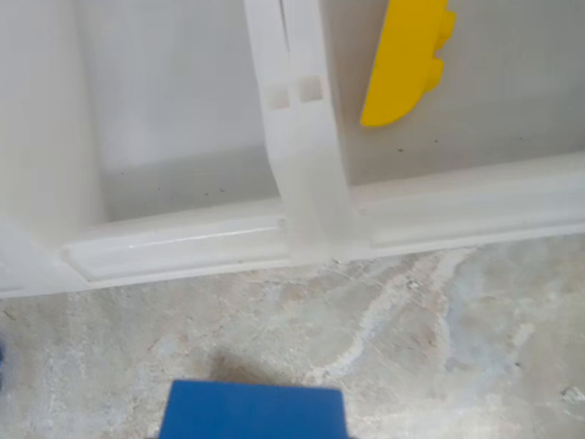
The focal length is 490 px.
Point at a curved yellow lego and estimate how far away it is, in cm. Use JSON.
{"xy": [406, 72], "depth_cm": 17.7}
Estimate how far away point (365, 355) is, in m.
0.222
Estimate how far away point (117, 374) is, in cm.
25.3
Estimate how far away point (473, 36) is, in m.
0.201
